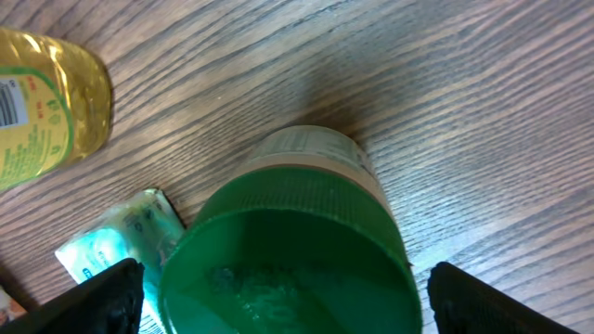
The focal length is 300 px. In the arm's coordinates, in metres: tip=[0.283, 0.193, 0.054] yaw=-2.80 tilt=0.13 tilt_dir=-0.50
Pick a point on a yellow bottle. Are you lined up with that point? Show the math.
Yellow bottle: at (54, 82)
Going straight down, the gripper lands at: (305, 194)
Error right in the picture ≈ -0.098 m
Error up in the picture ≈ 0.057 m
Picture right, in the arm's axes = (cos(yaw), sin(yaw)) = (cos(-2.80), sin(-2.80)) = (-0.942, -0.335)
Picture up, in the arm's axes = (-sin(yaw), cos(yaw)) = (0.335, -0.942)
Move = error right × picture right + error up × picture up = -0.098 × (-0.942, -0.335) + 0.057 × (0.335, -0.942) = (0.111, -0.021) m
New position = tip + move = (0.283, 0.193) + (0.111, -0.021) = (0.394, 0.172) m
Length of the move = √(0.111² + (-0.021)²) = 0.113 m
Lined up (within 0.02 m)? 0.113 ≥ 0.02, so no
